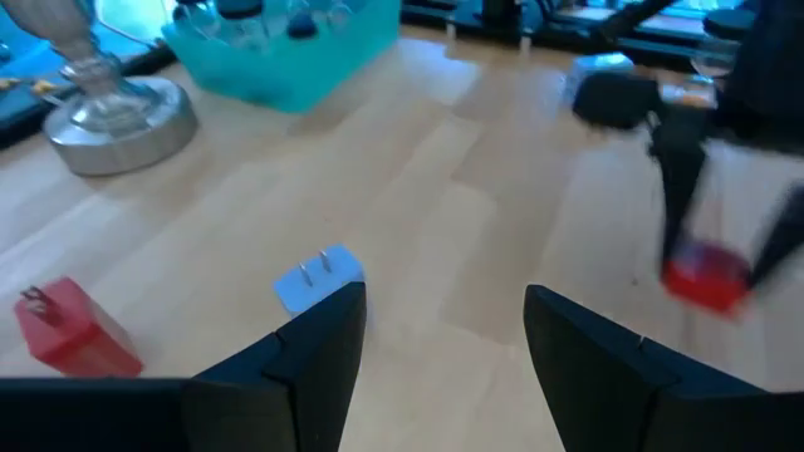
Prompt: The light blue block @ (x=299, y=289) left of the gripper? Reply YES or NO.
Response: YES

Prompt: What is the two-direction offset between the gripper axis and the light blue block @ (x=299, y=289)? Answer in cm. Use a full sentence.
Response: To line the gripper up with the light blue block @ (x=299, y=289) in its own frame, it should move 6.8 cm left and 5.0 cm down.

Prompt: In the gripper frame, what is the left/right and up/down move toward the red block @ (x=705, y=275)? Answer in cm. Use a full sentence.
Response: The in-plane displacement from the gripper axis to the red block @ (x=705, y=275) amounts to 14.5 cm right and 3.8 cm down.

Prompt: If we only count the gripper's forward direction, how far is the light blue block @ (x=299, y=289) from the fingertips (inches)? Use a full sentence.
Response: The axial distance from the jaws to the light blue block @ (x=299, y=289) is 3.9 in.

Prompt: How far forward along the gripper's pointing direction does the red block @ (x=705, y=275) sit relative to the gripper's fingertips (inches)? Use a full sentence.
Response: Along the gripper's pointing direction, the red block @ (x=705, y=275) lies ahead of the fingertips by 3.6 in.

